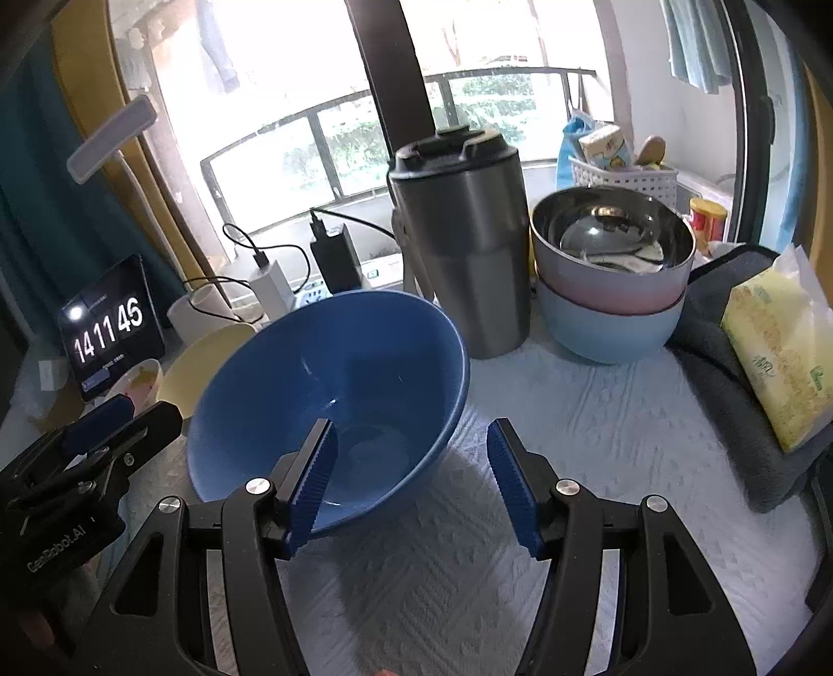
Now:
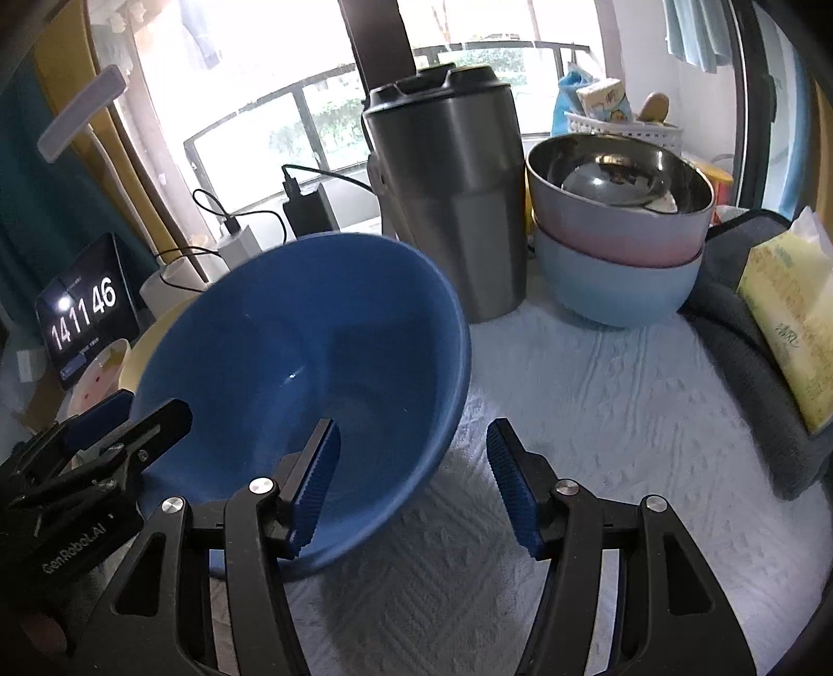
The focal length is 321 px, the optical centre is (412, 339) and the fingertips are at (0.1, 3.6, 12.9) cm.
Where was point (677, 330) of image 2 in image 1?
[663, 364]
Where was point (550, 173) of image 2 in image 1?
[551, 228]
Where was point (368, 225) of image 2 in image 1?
[388, 262]
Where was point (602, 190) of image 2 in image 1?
[597, 239]
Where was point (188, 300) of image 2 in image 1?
[221, 331]
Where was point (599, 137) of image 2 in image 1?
[596, 190]
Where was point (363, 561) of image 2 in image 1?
[386, 559]
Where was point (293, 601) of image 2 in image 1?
[322, 596]
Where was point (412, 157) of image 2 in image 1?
[433, 220]
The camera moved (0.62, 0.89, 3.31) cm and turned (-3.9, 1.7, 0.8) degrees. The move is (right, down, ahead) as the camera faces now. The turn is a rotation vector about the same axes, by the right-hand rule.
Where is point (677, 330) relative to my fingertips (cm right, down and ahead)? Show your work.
Same point in image 1: (663, 364)
Lens distortion: too large to triangulate
Estimated depth ≈ 16.5 cm
Right of the camera ≈ 18.3 cm
Down from the camera ≈ -0.6 cm
Offset = (right, down, depth) - fingertips = (18.3, -0.6, 16.5) - (0.1, 3.6, 12.9) = (18.2, -4.2, 3.6) cm
Would closing now pinch that exact spot? no
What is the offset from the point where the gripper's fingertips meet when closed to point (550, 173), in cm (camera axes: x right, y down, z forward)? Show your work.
Same point in image 1: (551, 228)
Lens distortion: too large to triangulate
Estimated depth ≈ 16.9 cm
Right of the camera ≈ 8.7 cm
Down from the camera ≈ -10.5 cm
Offset = (right, down, depth) - fingertips = (8.7, -10.5, 16.9) - (0.1, 3.6, 12.9) = (8.6, -14.1, 4.0) cm
Would closing now pinch that exact spot? no
